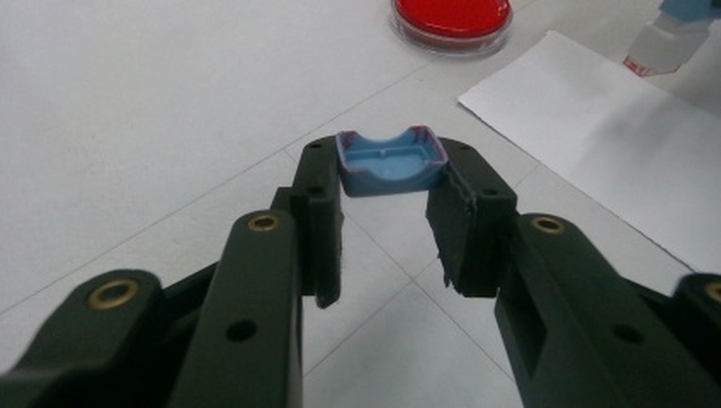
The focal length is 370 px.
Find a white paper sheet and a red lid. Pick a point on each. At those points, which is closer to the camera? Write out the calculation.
White paper sheet: at (616, 135), depth ≈ 20.1 cm
Red lid: at (456, 19), depth ≈ 23.2 cm
Depths: 20.1 < 23.2
Closer to the camera: white paper sheet
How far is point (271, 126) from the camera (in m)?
0.196
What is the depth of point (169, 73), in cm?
21.5
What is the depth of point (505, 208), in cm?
7.8
